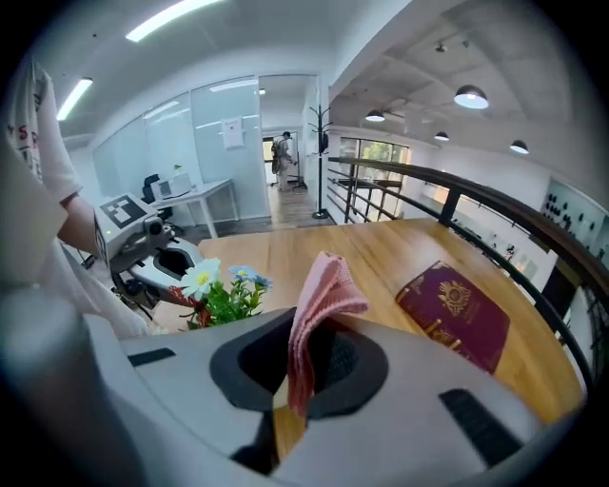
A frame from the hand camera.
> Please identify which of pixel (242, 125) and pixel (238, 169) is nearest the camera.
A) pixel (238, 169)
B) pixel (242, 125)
B)
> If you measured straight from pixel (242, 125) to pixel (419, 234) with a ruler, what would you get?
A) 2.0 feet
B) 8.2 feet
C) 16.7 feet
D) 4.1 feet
B)
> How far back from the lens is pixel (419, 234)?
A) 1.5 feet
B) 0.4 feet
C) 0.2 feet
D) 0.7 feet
A)
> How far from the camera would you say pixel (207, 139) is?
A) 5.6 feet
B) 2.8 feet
A)
